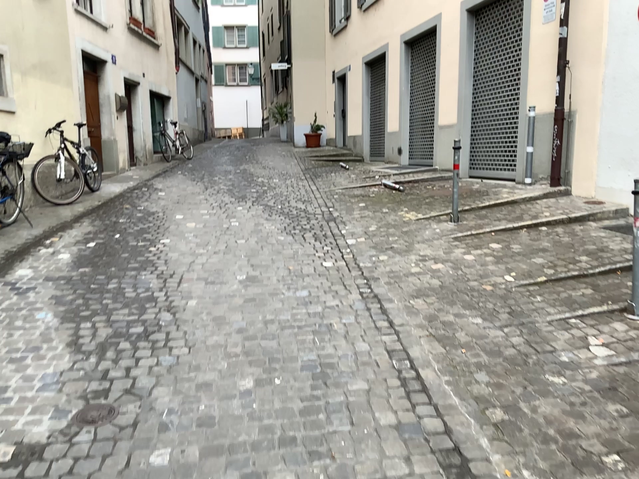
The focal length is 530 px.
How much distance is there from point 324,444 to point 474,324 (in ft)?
4.85

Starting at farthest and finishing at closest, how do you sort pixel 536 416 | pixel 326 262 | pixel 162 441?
pixel 326 262 > pixel 536 416 > pixel 162 441

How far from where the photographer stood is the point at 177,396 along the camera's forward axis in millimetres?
2484

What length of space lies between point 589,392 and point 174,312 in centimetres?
240

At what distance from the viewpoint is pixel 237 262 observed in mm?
4516

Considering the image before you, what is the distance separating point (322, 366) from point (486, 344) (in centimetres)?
96

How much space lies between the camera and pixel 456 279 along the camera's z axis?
400 centimetres

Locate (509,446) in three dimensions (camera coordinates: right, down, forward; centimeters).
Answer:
(78, 83, 213)

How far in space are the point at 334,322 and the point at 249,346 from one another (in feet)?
1.95

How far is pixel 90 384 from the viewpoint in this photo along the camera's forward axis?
2.59 metres

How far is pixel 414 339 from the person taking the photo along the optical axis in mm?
3057

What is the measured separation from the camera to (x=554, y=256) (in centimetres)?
444

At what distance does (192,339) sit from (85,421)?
837 millimetres

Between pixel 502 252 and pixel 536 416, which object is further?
pixel 502 252

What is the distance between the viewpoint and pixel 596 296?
3641 mm

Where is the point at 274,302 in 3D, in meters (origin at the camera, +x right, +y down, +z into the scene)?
(-0.27, 0.42, 3.61)

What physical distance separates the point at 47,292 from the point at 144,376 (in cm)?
161

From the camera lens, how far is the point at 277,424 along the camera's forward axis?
227 cm

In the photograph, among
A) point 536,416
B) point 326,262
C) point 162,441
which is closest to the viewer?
point 162,441

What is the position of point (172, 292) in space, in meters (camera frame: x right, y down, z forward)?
(-1.01, 0.37, 3.80)

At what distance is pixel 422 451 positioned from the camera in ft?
6.90

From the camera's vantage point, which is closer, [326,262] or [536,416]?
[536,416]
